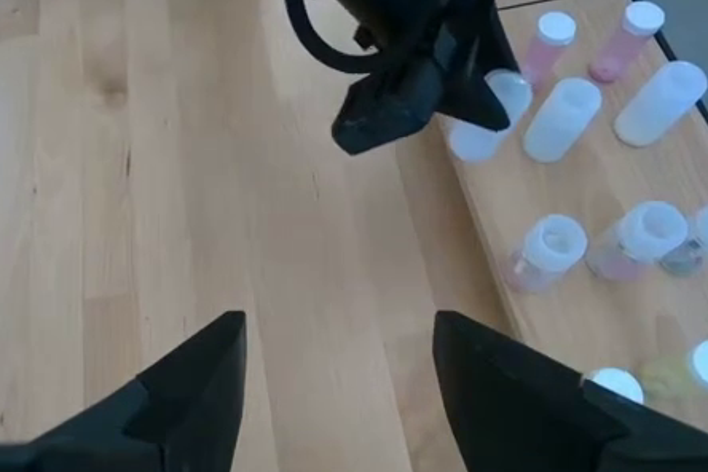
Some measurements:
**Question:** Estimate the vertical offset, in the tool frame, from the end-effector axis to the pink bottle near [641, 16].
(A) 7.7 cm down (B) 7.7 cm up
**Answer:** B

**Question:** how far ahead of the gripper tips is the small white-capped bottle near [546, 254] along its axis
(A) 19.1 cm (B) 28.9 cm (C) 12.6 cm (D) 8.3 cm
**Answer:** A

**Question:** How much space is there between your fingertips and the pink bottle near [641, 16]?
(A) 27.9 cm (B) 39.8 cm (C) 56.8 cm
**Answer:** B

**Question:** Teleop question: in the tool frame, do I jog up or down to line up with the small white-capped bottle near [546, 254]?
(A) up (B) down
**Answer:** B

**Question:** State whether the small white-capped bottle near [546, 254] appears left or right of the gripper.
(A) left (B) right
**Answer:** B

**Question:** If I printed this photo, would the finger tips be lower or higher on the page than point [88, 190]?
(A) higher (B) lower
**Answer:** B

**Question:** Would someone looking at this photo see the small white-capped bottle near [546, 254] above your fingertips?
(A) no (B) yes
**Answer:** B

